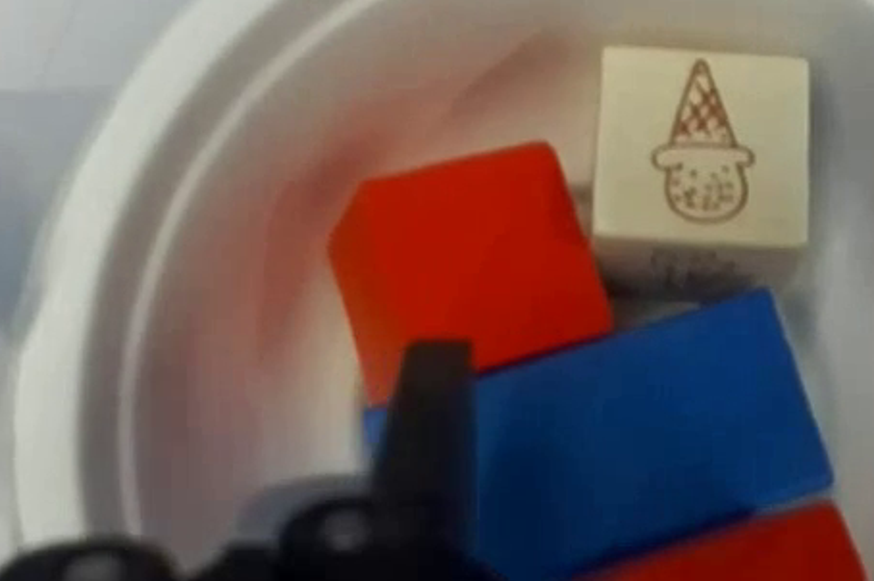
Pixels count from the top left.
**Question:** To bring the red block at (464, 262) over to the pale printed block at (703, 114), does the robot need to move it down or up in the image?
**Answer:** up

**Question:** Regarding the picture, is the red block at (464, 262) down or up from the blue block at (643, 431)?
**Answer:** up

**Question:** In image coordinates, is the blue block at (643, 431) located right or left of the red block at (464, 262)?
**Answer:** right

